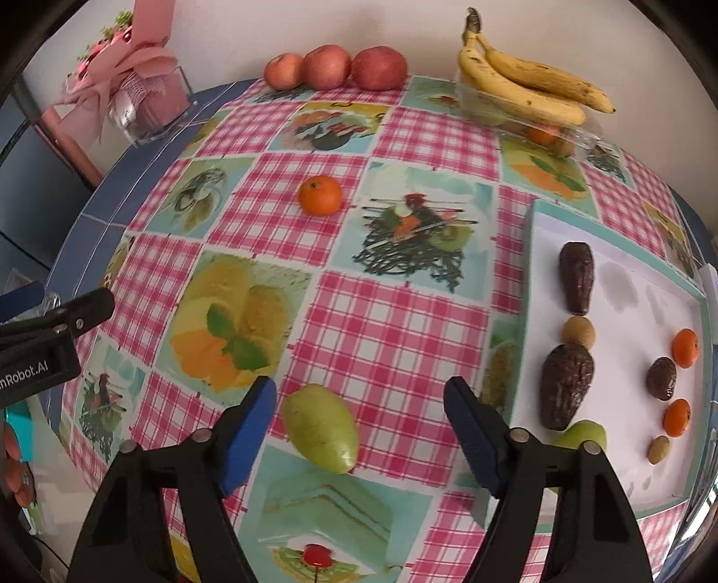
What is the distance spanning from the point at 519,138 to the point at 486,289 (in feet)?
0.720

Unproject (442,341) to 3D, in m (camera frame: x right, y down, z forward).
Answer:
(0.056, 0.022, 0.176)

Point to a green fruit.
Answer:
[581, 434]

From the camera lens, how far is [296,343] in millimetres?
185

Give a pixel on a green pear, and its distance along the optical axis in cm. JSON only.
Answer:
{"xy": [322, 427], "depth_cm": 13.2}

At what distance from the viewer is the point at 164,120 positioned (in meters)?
0.325

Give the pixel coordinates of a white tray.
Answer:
(628, 323)

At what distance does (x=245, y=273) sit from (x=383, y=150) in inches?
6.89

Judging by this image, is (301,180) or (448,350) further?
(301,180)

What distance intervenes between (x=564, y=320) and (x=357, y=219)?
0.183m

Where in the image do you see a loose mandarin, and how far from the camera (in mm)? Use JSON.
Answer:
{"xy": [320, 195], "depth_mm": 198}

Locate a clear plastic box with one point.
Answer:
(552, 130)

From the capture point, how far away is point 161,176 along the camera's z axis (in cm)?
28.8

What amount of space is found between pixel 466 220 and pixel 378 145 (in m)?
0.120

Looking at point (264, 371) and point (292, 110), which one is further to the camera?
point (292, 110)

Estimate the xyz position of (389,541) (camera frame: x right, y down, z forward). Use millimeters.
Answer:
(20, 151, 130)

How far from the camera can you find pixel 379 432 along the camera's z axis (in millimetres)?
159

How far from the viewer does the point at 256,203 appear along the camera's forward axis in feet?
0.775

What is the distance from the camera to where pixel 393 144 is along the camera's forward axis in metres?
0.241

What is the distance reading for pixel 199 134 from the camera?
309 mm

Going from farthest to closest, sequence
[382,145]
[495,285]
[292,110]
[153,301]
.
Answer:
[292,110] → [382,145] → [153,301] → [495,285]

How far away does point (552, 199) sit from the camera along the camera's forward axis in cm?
20.0
